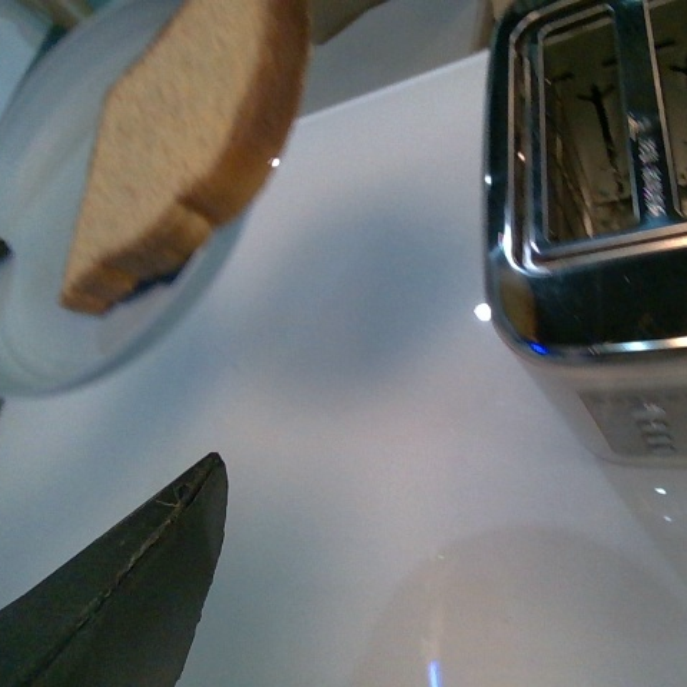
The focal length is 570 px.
In the wrist camera view, aligning the jaws with the bread near (195,122) takes a move of 9 centimeters left and 4 centimeters up.
To bring the tool in line with the toaster, nudge it right.
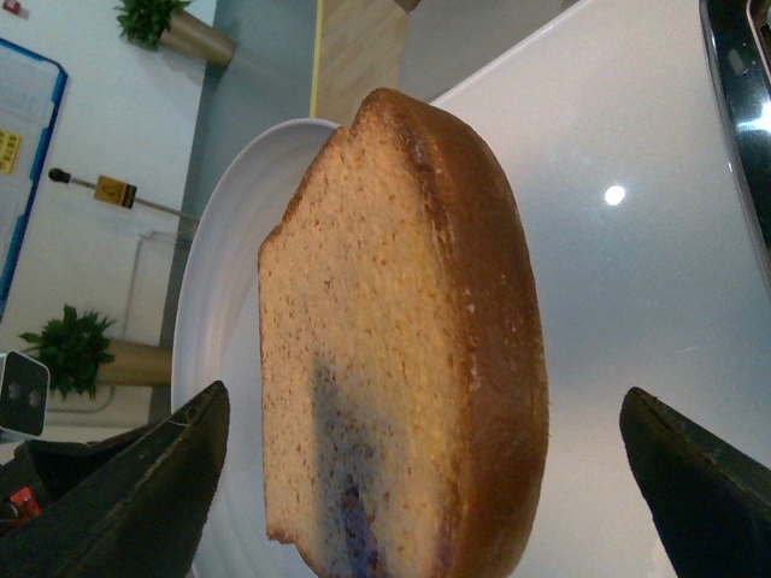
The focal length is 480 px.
To bring the tool in line with the plate near (218,318), nudge it left.
